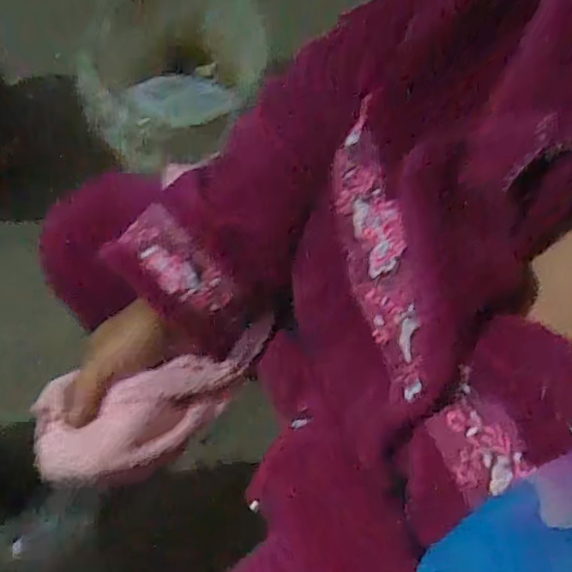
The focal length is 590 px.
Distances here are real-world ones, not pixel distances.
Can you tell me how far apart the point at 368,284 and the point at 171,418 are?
203mm

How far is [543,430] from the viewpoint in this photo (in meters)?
0.223

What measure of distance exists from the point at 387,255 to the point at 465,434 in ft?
0.306

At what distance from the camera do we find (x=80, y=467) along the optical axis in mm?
402

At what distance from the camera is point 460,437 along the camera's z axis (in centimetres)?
24.4

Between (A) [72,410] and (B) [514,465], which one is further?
(A) [72,410]

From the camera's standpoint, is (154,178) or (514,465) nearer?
(514,465)

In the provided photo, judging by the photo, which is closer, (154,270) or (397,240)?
(397,240)

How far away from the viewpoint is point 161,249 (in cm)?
41.9

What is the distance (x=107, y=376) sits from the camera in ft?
1.340

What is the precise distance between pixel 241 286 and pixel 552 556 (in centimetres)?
30.4

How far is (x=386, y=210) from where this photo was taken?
296 millimetres

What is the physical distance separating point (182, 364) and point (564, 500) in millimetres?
321

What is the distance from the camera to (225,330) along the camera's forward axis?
0.435 m

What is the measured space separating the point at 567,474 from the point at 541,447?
0.077m

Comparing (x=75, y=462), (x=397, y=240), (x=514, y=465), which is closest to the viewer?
(x=514, y=465)

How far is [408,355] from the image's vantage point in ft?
0.887

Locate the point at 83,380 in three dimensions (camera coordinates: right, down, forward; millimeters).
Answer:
(-147, 68, 412)

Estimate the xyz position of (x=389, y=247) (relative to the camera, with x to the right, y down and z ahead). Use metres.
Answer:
(0.049, -0.018, 0.295)

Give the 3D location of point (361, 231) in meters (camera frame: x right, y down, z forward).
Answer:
(0.038, -0.027, 0.309)

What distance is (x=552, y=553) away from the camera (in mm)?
139

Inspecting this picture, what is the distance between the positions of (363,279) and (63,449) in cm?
25.3

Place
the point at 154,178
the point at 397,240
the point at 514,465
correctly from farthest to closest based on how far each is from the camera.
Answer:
the point at 154,178
the point at 397,240
the point at 514,465
